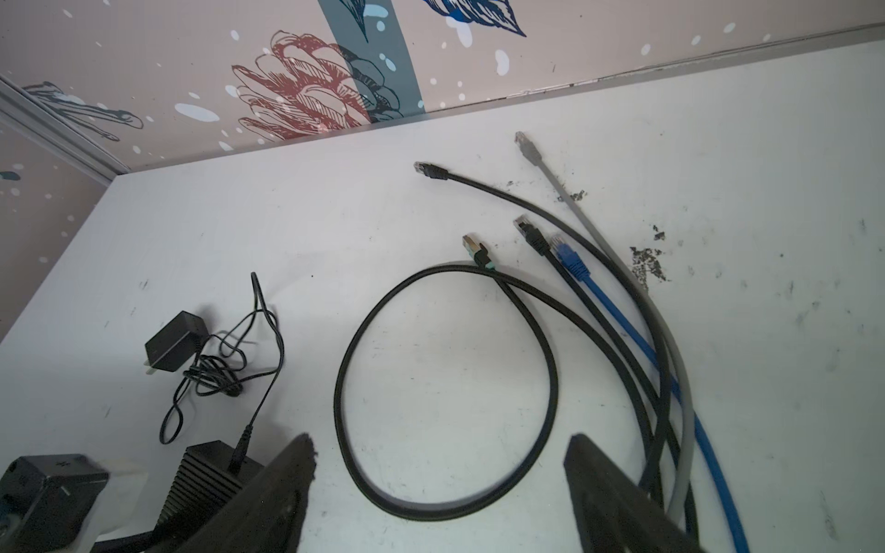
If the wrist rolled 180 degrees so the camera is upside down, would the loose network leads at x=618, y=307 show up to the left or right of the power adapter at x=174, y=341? Left.
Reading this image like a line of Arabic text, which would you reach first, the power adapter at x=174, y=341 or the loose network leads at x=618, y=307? The loose network leads.
